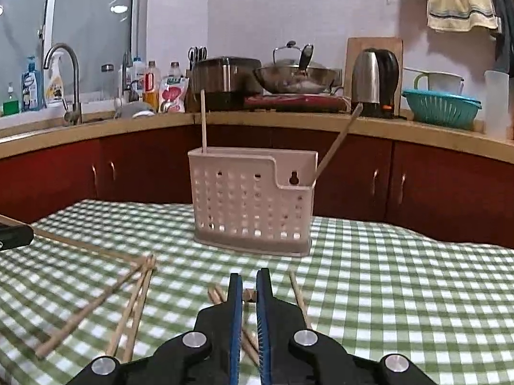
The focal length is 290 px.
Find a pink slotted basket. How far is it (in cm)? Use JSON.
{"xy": [251, 203], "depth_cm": 40.6}
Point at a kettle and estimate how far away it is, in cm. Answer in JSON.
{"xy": [377, 66], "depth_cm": 75.3}
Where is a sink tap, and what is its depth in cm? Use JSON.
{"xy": [71, 116], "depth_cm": 103.6}
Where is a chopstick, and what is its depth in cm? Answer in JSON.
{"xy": [73, 321], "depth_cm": 26.9}
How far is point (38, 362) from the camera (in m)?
0.204
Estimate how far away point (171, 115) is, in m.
0.980
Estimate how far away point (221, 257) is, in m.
0.421
